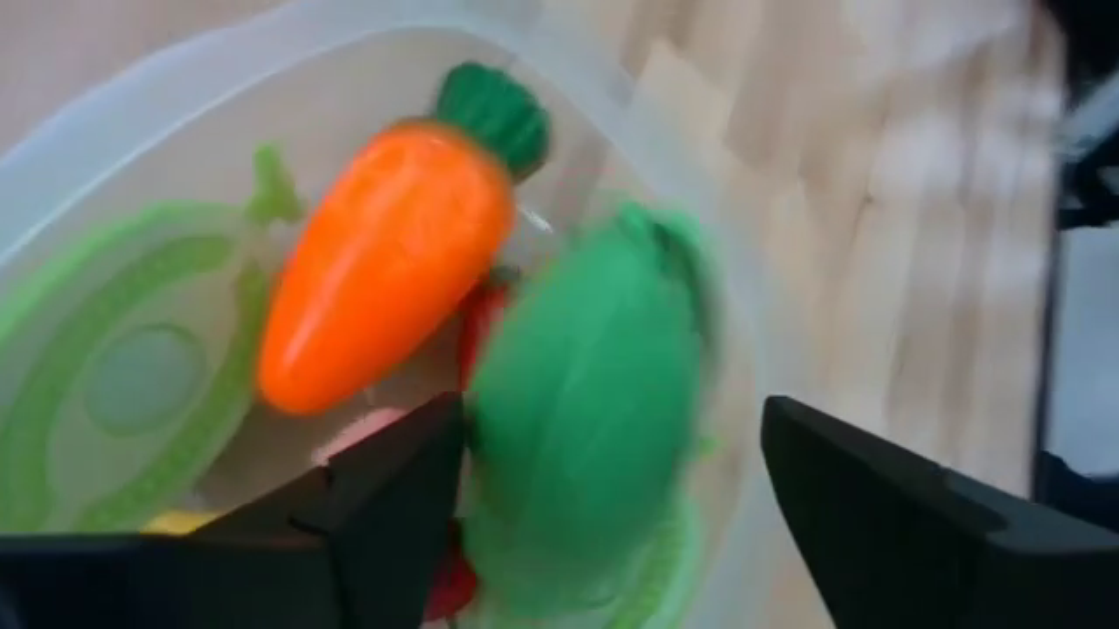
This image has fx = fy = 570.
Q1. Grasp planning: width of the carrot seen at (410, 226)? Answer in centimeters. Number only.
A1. 3.9

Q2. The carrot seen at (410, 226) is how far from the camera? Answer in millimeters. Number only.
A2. 129

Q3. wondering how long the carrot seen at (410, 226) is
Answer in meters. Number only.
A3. 0.097

